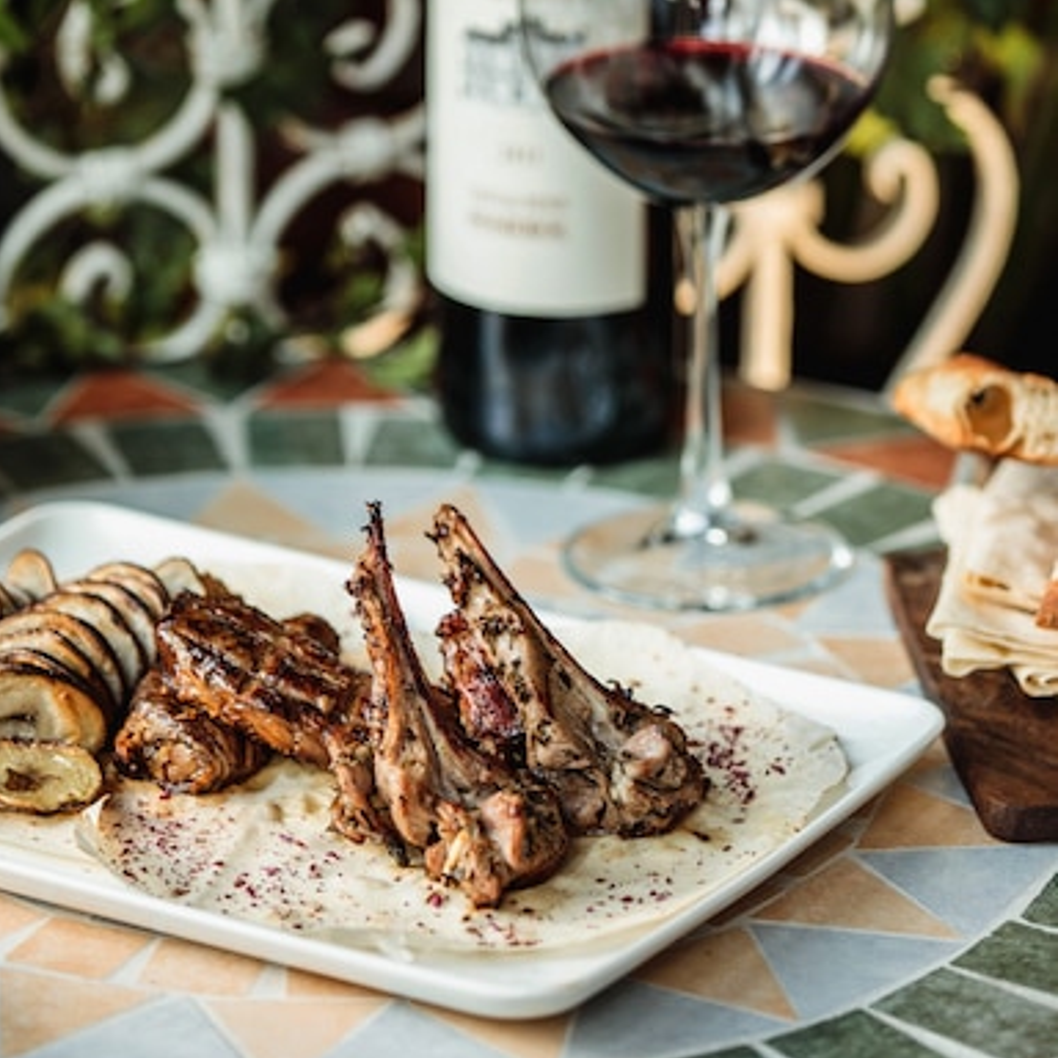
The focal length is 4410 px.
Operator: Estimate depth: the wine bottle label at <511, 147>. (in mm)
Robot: 1304 millimeters from the camera.
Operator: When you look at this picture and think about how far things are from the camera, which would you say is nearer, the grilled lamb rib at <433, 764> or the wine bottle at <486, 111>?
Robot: the grilled lamb rib
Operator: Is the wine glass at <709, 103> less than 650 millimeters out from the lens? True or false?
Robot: False.
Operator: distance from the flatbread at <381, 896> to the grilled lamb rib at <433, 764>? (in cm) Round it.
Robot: I get 4 centimeters.
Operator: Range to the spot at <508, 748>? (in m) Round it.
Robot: The depth is 1.09 meters.
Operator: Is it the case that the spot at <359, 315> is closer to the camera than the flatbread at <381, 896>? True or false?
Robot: False.
